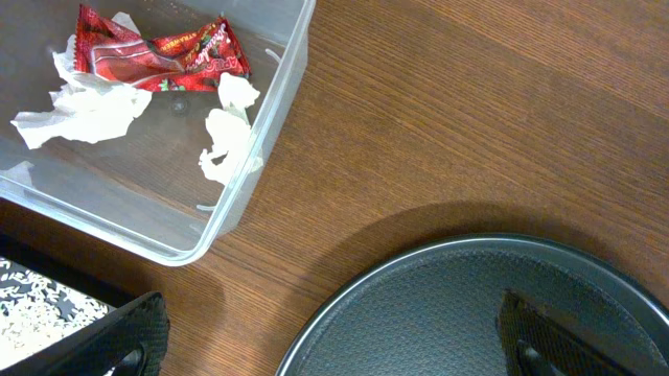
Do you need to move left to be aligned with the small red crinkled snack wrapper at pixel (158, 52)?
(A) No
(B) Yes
B
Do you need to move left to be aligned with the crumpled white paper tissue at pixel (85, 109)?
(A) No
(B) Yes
B
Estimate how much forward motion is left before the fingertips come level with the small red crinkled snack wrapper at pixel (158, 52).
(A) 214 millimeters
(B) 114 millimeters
A
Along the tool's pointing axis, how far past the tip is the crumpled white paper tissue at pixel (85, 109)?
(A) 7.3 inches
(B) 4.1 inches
A
